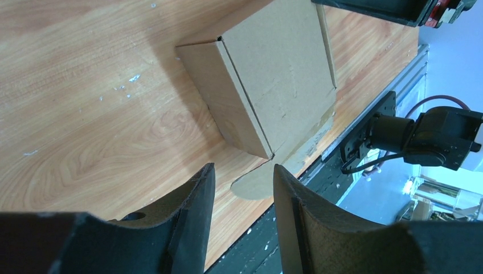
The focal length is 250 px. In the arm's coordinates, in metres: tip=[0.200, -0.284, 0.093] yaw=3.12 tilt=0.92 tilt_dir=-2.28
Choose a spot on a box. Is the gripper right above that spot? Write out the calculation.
Box: at (257, 58)
Where the gripper would land: (180, 141)
Gap right in the picture ≈ 0.032 m
Gap up in the picture ≈ 0.067 m
Picture right, in the arm's axes = (cos(yaw), sin(yaw)) = (cos(3.12), sin(3.12)) = (-1.000, 0.022)
Picture up, in the arm's axes = (-sin(yaw), cos(yaw)) = (-0.022, -1.000)
Move = gap right × picture right + gap up × picture up = 0.032 × (-1.000, 0.022) + 0.067 × (-0.022, -1.000) = (-0.033, -0.066) m
Goal = tip + move = (0.200, -0.284) + (-0.033, -0.066) = (0.167, -0.350) m
Distance to move = √((-0.033)² + (-0.066)²) = 0.074 m
Lined up (within 0.02 m)? 0.074 ≥ 0.02, so no
